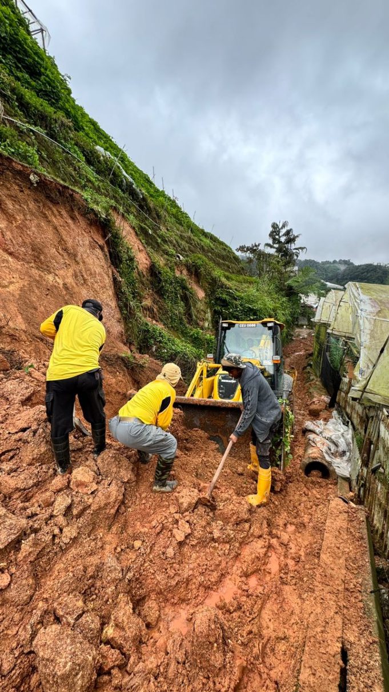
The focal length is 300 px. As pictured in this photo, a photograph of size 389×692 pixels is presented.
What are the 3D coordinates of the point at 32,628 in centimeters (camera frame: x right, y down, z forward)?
(-104, 182, 192)

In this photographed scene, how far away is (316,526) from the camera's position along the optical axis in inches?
137

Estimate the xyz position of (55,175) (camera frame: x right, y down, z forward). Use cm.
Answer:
(-314, -385, 671)

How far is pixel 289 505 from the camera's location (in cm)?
390

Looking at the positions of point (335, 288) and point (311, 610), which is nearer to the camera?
point (311, 610)

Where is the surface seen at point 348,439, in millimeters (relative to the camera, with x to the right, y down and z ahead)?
(2891, 1752, 5605)

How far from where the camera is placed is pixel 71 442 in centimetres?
354

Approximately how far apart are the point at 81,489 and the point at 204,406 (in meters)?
2.13

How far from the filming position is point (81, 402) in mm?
3344

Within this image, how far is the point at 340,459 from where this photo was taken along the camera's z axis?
513 centimetres

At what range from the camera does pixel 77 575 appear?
2.29 metres

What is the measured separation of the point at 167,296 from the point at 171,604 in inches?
331

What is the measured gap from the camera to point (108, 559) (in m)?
2.48

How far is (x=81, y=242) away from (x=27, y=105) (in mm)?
4115

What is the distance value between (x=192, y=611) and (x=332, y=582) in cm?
134

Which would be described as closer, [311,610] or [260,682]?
[260,682]

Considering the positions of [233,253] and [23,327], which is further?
[233,253]

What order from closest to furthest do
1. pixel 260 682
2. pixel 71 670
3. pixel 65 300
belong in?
pixel 71 670, pixel 260 682, pixel 65 300

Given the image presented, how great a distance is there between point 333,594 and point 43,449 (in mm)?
3103

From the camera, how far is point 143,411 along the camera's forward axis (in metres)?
3.36

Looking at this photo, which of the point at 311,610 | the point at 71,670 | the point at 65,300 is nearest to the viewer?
the point at 71,670

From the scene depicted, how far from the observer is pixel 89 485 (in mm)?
3012

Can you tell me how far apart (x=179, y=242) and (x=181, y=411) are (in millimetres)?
10685
